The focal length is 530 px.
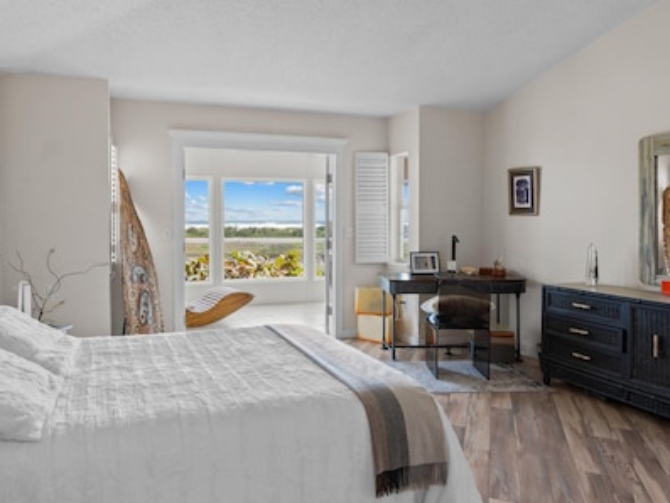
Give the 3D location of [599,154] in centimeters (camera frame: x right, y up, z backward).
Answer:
(206, 77, -437)

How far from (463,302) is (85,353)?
290cm

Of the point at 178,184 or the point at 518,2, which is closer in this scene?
the point at 518,2

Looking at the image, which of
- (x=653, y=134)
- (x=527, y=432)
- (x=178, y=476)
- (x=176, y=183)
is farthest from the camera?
(x=176, y=183)

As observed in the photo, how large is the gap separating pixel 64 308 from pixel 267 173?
450cm

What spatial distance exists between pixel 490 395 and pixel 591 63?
272cm

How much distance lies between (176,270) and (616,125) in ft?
12.6

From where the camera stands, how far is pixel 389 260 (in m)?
5.72

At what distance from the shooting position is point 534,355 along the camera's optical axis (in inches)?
197

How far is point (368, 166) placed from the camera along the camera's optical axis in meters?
5.64

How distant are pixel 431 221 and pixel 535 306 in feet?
3.94

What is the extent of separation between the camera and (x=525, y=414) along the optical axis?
3.62 metres

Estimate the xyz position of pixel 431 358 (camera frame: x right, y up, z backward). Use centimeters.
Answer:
(82, -93, -479)

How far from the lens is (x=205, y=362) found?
240cm

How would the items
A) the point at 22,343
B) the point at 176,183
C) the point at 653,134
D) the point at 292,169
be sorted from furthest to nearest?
the point at 292,169 → the point at 176,183 → the point at 653,134 → the point at 22,343

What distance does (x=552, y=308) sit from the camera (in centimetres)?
418

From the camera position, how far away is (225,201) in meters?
7.83

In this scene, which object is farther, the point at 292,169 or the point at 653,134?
the point at 292,169

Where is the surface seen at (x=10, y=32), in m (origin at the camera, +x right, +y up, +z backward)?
(-2.00, 1.35, -3.02)

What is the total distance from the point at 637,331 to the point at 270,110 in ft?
11.6

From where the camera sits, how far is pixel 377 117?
18.6 ft

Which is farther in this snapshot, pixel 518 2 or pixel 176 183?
pixel 176 183

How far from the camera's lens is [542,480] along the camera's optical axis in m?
2.72
